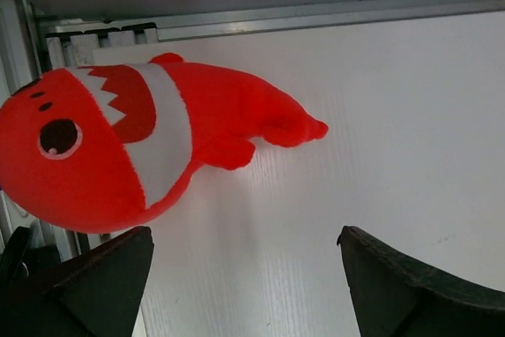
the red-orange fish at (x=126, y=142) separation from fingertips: 9.3 centimeters
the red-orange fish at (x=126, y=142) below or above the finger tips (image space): above
